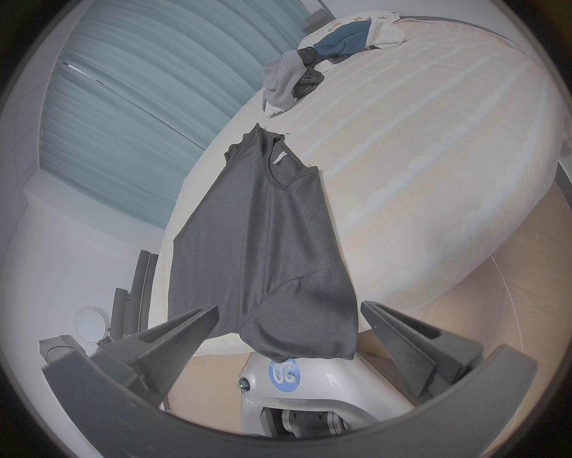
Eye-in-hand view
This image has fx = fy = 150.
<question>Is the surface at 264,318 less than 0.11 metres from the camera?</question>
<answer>Nope.</answer>
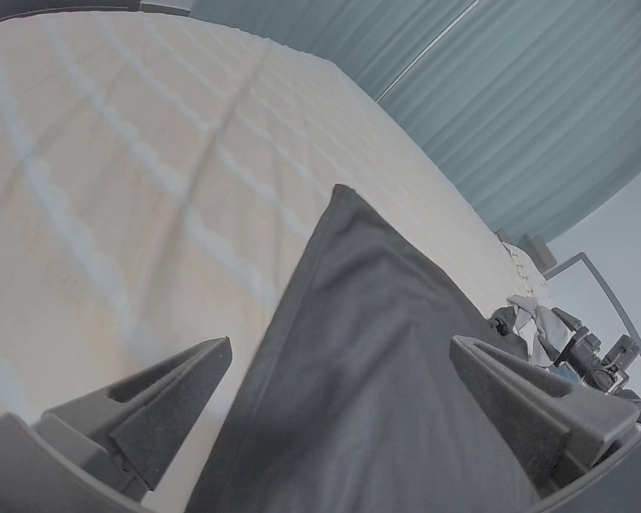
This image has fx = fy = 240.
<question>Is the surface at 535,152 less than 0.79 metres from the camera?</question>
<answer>Nope.</answer>
